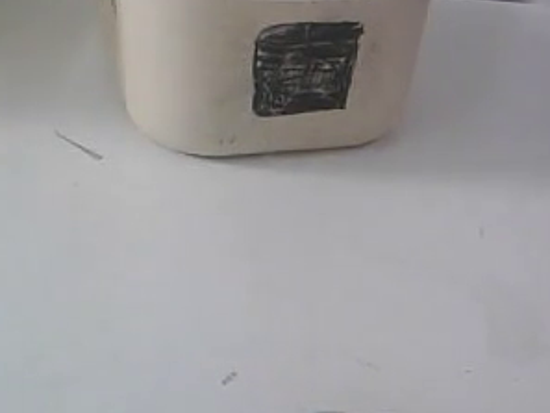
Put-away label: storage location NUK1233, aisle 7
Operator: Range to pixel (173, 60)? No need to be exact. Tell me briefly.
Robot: Roughly 456 millimetres.
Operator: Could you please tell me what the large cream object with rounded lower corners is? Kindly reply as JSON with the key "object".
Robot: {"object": "container"}
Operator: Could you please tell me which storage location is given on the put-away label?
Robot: The storage location on the label is NUK1233.
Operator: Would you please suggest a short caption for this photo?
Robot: Cream container with a scribbled black square
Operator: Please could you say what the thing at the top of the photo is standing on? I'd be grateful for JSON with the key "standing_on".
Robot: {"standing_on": "a white surface"}
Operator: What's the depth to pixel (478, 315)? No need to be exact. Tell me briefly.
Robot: 401 millimetres or so.
